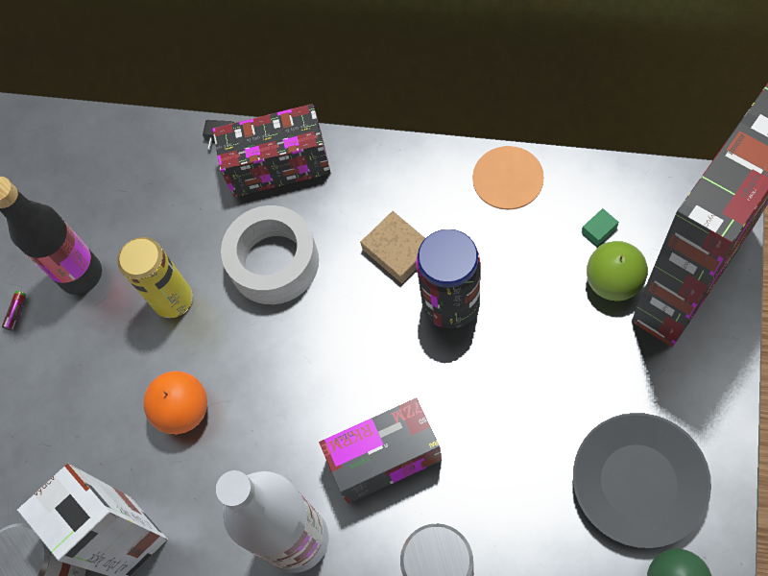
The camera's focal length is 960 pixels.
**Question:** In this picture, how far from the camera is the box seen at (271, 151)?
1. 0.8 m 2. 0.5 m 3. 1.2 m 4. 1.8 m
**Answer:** 3

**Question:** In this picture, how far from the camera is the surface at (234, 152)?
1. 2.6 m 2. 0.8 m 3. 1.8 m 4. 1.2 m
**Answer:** 4

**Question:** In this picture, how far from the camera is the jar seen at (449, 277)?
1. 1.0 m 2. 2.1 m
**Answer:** 1

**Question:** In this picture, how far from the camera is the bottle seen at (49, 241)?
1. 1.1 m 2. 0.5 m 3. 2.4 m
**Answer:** 1

